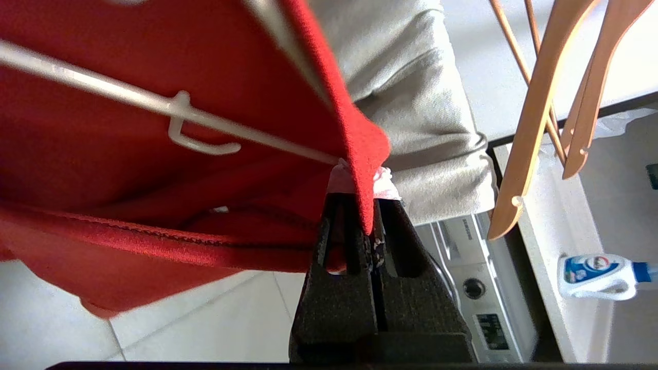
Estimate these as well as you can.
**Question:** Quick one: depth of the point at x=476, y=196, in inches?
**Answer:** Approx. 11 inches.

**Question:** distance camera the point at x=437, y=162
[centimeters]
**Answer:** Approx. 29 centimeters.

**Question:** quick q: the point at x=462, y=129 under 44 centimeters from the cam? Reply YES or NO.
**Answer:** YES.

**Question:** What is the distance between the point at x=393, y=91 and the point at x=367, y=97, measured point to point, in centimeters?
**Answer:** Approx. 3 centimeters.

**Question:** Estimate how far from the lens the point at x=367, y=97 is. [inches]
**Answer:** Approx. 13 inches.

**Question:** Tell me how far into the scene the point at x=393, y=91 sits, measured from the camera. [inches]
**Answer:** Approx. 12 inches.

